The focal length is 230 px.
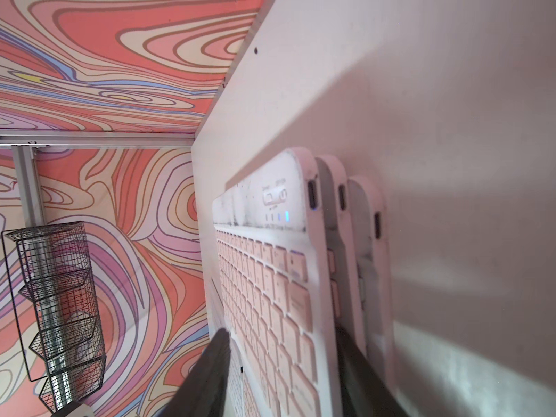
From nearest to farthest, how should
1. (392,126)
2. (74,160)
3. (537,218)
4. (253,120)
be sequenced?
(537,218), (392,126), (253,120), (74,160)

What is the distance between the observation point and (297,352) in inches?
3.87

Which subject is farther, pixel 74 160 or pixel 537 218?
pixel 74 160

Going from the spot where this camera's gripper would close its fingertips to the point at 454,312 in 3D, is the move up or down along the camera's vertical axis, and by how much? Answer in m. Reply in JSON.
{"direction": "up", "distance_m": 0.022}

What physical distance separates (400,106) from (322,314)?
0.07 m

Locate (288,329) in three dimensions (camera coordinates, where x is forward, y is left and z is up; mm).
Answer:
(105, -5, -51)

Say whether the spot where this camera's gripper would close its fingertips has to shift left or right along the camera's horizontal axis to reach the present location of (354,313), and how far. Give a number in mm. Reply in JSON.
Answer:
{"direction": "right", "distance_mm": 29}

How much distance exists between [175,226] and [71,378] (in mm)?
430

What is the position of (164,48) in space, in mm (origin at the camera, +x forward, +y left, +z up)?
(253, 123, 161)

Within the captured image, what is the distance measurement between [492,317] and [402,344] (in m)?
0.03

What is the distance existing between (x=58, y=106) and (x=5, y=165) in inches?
10.78

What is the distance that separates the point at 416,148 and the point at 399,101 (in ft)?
0.05

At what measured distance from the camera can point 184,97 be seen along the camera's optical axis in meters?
0.39

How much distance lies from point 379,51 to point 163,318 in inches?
31.90

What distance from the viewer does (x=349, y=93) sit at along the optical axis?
94mm

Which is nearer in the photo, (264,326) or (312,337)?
(312,337)

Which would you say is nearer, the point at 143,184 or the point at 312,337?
the point at 312,337

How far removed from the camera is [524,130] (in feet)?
0.16

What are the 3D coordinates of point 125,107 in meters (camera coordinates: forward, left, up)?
(0.433, 0.280, 0.174)

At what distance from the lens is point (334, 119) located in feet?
0.34

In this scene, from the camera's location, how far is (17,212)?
21.70 inches

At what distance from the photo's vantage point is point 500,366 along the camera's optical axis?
0.190 feet

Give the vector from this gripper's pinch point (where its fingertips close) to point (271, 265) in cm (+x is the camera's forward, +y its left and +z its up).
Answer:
(2.3, 0.5, 2.4)

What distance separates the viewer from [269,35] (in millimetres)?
162

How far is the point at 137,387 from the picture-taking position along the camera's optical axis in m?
0.69

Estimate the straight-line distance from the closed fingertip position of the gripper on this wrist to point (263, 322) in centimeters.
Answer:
5.2

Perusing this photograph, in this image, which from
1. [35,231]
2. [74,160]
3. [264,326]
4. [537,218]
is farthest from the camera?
[74,160]
